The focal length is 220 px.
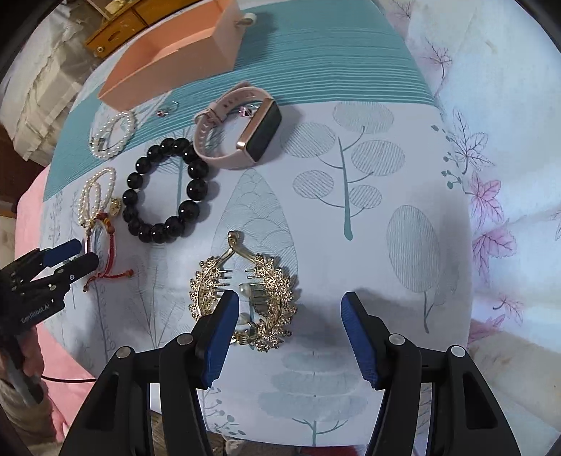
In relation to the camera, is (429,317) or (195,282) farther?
(195,282)

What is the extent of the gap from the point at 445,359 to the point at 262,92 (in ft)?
0.608

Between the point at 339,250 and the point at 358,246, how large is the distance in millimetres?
12

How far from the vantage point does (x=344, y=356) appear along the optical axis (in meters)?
0.116

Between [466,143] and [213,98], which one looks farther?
[213,98]

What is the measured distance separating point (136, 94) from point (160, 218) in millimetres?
161

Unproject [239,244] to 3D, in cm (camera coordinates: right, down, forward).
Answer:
(-2.7, 1.0, 14.1)

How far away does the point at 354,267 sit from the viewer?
124 millimetres

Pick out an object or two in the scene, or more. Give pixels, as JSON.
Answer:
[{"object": "gold leaf hair clip", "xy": [243, 301]}]

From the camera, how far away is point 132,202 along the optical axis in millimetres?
162

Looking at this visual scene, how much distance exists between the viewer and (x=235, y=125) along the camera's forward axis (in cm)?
15.7

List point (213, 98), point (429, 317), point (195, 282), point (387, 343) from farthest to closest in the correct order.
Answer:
1. point (213, 98)
2. point (195, 282)
3. point (429, 317)
4. point (387, 343)

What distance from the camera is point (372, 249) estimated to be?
4.85 inches

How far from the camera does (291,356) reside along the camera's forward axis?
0.406 feet

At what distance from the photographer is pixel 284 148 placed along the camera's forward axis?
145 millimetres

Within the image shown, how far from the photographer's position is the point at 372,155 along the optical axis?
13.1 centimetres

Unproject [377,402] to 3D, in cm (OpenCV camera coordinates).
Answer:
(6.6, 11.8, 10.5)

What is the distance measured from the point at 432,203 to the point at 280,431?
0.647 ft
